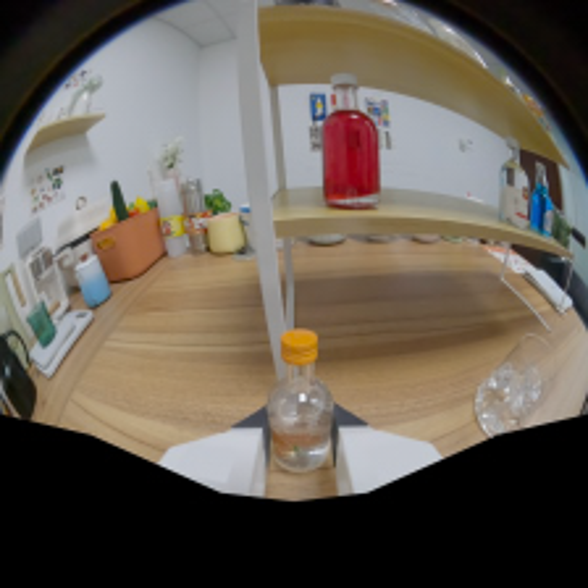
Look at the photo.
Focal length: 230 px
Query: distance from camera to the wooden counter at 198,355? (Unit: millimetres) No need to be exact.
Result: 253 mm.
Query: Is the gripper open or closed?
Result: The gripper is partly open, with its jaws on either side of a bottle.
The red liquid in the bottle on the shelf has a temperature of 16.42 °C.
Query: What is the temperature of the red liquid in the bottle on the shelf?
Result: The red liquid is at 16.42 °C.
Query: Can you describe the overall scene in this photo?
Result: A wide, round view shows a wood-topped counter with a shelf unit standing on it, against white walls. Bottles stand on the shelf, a glass lies on the right, and a basket and various containers are on the left. A pair of white gripper jaws is at the bottom of the view.
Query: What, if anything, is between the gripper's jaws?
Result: A small clear bottle with an orange cap is between the jaws.
